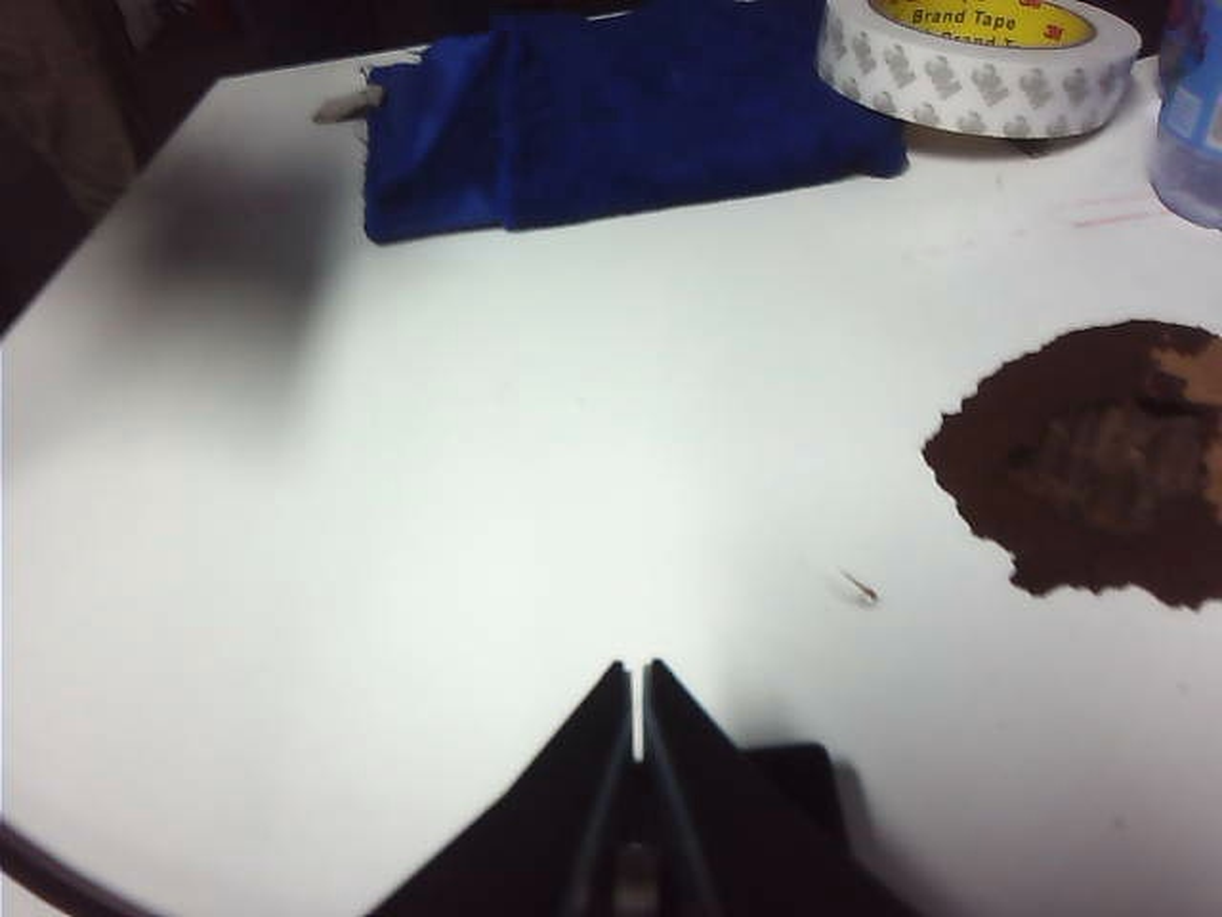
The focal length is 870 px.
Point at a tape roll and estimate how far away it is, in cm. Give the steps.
Location: (974, 67)
Endpoints: (818, 70), (1131, 70)
Apparent size = 1131 - 818 = 313 px
Actual size: about 11.0 cm
Distance from the camera = focal length * actual size / apparent size = 870 * 11.0 / 313 = 30.6 cm
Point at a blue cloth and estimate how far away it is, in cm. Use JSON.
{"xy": [611, 106], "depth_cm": 35.0}
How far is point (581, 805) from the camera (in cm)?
7.4
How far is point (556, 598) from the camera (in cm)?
19.9
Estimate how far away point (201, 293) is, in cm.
31.9
